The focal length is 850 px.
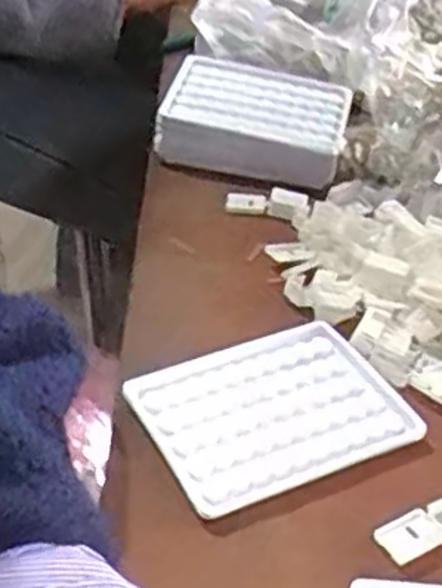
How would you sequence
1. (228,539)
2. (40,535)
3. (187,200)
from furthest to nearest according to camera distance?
(187,200)
(228,539)
(40,535)

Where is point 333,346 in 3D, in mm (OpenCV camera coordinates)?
(63, 30, 483)

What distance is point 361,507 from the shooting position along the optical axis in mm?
398

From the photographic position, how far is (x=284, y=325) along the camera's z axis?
1.643 ft

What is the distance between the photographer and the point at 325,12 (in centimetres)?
82.5

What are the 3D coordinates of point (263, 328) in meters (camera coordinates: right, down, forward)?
(0.025, 0.021, 0.502)

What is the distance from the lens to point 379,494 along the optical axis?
0.407m

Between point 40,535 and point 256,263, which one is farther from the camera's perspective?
point 256,263

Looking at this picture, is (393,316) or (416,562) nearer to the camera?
(416,562)

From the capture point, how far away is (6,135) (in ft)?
3.333

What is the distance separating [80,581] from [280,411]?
195 mm

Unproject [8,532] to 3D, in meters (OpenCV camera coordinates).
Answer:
(-0.072, 0.081, 0.278)

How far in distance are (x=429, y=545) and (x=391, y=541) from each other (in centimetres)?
1.9

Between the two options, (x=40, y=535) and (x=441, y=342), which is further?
(x=441, y=342)

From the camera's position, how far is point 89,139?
0.978 metres

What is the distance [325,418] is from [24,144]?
68.3 centimetres

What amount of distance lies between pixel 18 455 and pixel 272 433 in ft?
0.533

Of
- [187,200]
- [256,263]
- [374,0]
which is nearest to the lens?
[256,263]

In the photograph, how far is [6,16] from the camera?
83.4 cm

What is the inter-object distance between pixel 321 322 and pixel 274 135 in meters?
0.195

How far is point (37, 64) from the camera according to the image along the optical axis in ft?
3.135

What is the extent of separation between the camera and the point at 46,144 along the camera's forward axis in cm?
99.9

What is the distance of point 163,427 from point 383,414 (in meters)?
0.117
